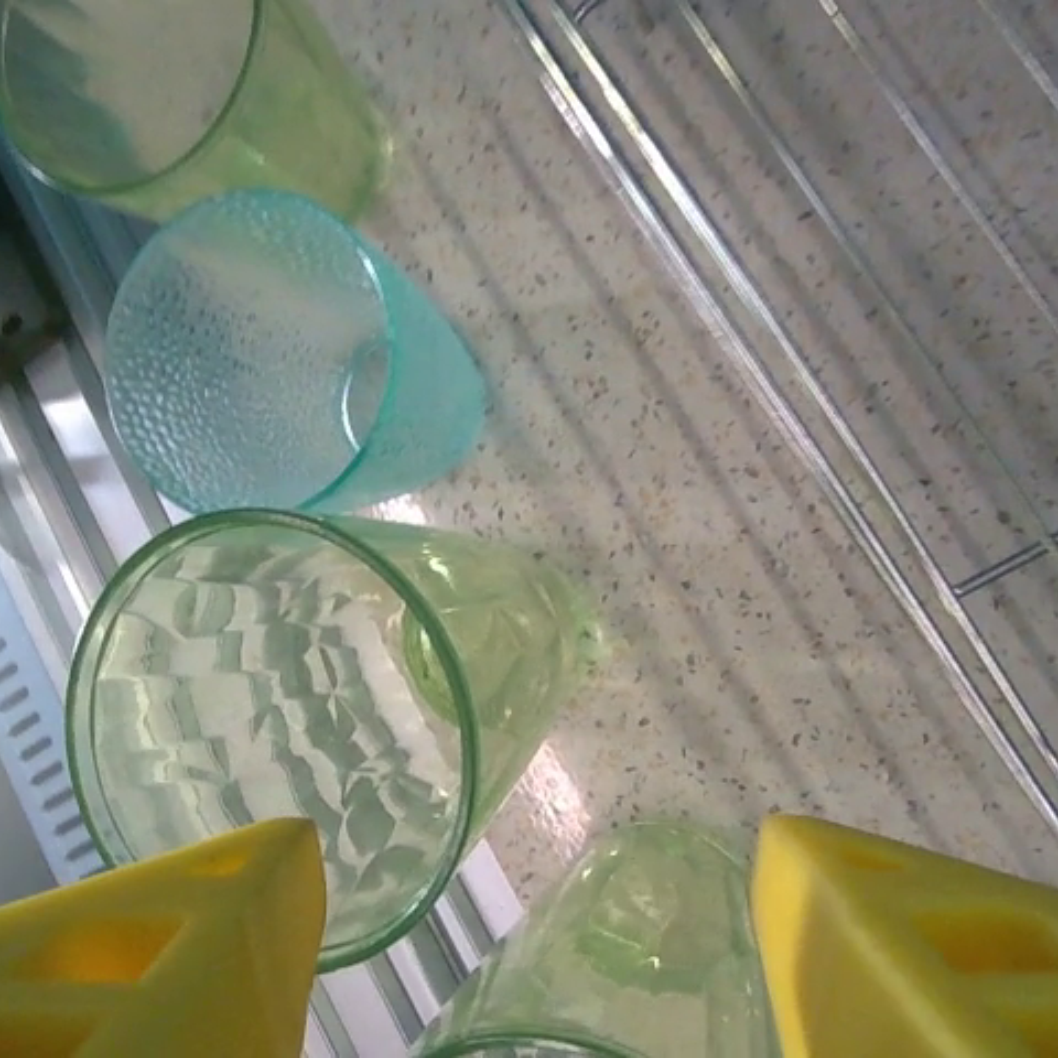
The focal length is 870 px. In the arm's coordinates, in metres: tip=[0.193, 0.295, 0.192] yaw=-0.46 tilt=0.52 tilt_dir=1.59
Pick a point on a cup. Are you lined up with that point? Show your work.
Cup: at (146, 109)
Spot straight below the gripper: (684, 648)
Error right in the picture ≈ -0.150 m
Error up in the picture ≈ 0.162 m
Picture right, in the arm's axes = (cos(yaw), sin(yaw)) = (cos(-0.46), sin(-0.46)) = (0.896, -0.444)
Picture up, in the arm's axes = (-sin(yaw), cos(yaw)) = (0.444, 0.896)
Move = error right × picture right + error up × picture up = -0.150 × (0.896, -0.444) + 0.162 × (0.444, 0.896) = (-0.062, 0.212) m
Target = tip + move = (0.193, 0.295) + (-0.062, 0.212) = (0.131, 0.507) m
Distance to move = √((-0.062)² + 0.212²) = 0.221 m
Lined up (within 0.02 m)? 0.221 ≥ 0.02, so no
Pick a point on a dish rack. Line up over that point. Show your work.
Dish rack: at (832, 296)
Spot straight below the gripper: (684, 648)
Error right in the picture ≈ 0.045 m
Error up in the picture ≈ 0.105 m
Picture right, in the arm's axes = (cos(yaw), sin(yaw)) = (cos(-0.46), sin(-0.46)) = (0.896, -0.444)
Picture up, in the arm's axes = (-sin(yaw), cos(yaw)) = (0.444, 0.896)
Move = error right × picture right + error up × picture up = 0.045 × (0.896, -0.444) + 0.105 × (0.444, 0.896) = (0.087, 0.074) m
Target = tip + move = (0.193, 0.295) + (0.087, 0.074) = (0.280, 0.369) m
Distance to move = √(0.087² + 0.074²) = 0.114 m
Already lined up (within 0.02 m)? 0.114 ≥ 0.02, so no
